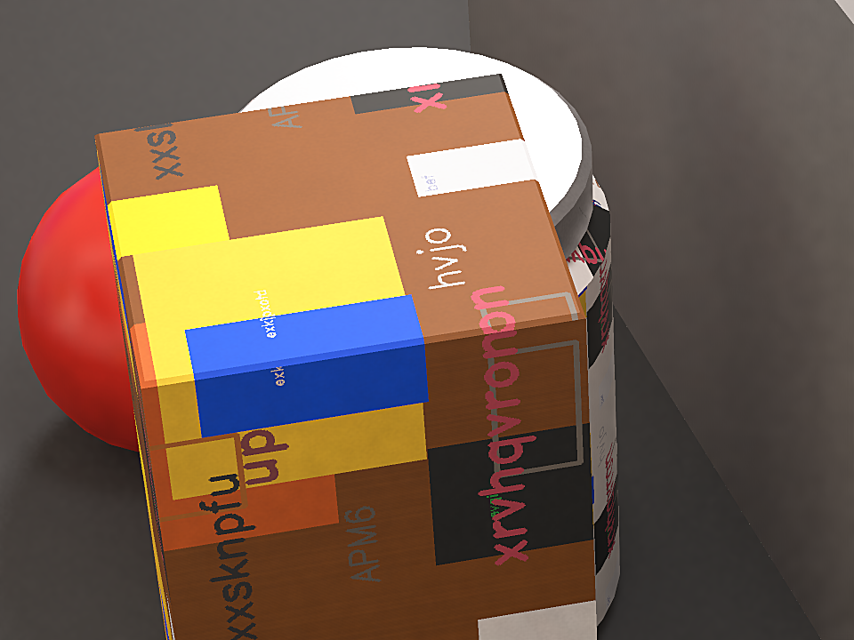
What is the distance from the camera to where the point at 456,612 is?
62.1cm

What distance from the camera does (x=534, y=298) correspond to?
1.930 ft

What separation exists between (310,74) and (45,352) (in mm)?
107

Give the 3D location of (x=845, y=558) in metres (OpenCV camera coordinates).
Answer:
(0.089, 0.051, 0.751)

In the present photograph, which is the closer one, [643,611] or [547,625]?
[547,625]

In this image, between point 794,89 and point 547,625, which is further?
point 794,89

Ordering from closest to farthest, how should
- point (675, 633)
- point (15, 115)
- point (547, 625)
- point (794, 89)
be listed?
point (547, 625)
point (794, 89)
point (675, 633)
point (15, 115)

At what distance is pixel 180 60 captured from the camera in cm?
96.6

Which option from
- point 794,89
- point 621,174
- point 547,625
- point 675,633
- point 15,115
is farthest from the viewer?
point 15,115

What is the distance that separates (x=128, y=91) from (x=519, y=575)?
36.7cm

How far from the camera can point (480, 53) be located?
3.077ft

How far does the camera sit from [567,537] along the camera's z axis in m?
0.615

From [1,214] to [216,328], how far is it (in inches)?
13.39

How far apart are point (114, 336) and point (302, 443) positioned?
0.214 meters

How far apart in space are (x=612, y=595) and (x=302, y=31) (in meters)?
0.247

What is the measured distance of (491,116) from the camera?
2.061 ft

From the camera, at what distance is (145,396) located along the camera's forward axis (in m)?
0.578

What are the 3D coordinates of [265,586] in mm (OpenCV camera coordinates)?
(-28, 46, 609)

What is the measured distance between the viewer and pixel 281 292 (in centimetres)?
59.3

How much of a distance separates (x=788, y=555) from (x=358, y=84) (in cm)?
14.6

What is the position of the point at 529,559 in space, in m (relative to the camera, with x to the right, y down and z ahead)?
(0.018, 0.042, 0.617)

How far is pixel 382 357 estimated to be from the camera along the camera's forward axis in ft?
1.910
